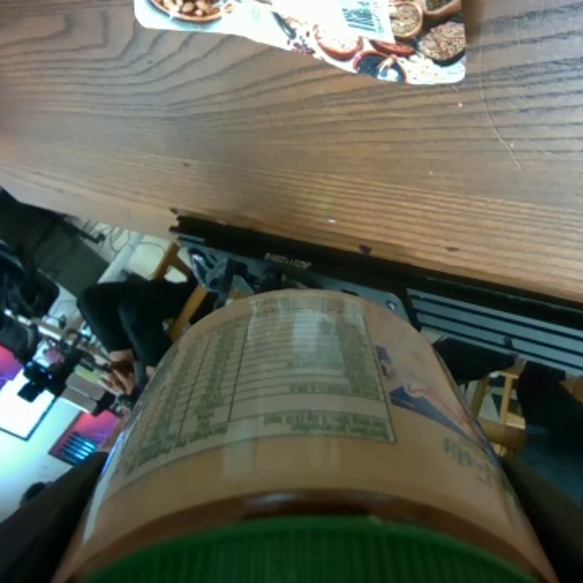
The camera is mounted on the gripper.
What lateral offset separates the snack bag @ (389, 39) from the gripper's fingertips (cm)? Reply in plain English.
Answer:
Lining my fingers up with the snack bag @ (389, 39) takes a sideways move of 2.6 cm right.
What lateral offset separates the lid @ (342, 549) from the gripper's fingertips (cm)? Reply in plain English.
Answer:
Lining my fingers up with the lid @ (342, 549) takes a sideways move of 0.3 cm right.
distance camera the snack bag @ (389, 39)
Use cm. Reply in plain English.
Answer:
The depth of the snack bag @ (389, 39) is 19.8 cm.
